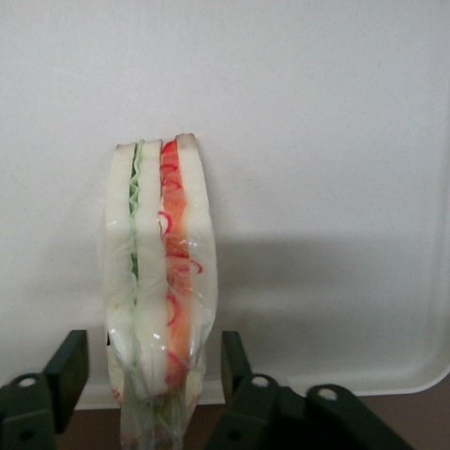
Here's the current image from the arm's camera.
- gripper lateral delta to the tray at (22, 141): Left by 8.0 cm
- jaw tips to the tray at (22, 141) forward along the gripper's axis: 6.1 cm
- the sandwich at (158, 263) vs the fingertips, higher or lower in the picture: Higher
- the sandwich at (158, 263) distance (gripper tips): 4.1 cm
